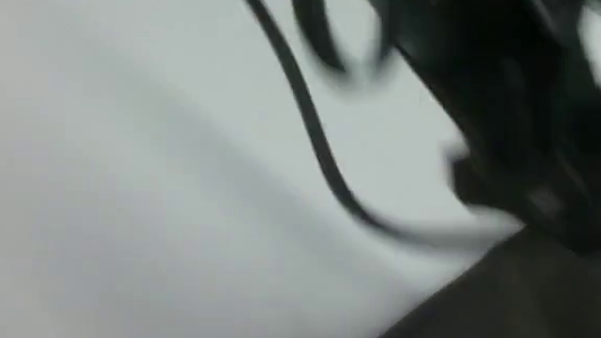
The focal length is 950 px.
How far into the scene is the spot at (423, 151), counting from the camera, in m? Roughly is fine. Answer in JSON.
Answer:
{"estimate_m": 0.54}
What distance separates the spot at (58, 177) from the camera, in m? Roughly is fine. Answer in JSON.
Answer:
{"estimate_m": 0.53}
Please tell me the depth of the spot at (433, 261) as seen from the camera. Report lengths in m. Roughly is fine. Answer in JSON.
Answer:
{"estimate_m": 0.50}
Between the spot at (372, 132) and the spot at (382, 232), what's the distance, in m? Roughly is fine. Answer in JSON.
Answer:
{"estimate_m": 0.07}
The spot at (306, 287) further away than the spot at (30, 5)? Answer in JSON.
Answer:
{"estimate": false}
How far from the spot at (433, 261) is the spot at (423, 151), in m? Roughly is fine. Answer in JSON.
Answer:
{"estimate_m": 0.07}
How far off is the spot at (382, 232) from whoever took this picture, in m? Roughly is fine. Answer in JSON.
Answer:
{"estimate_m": 0.50}
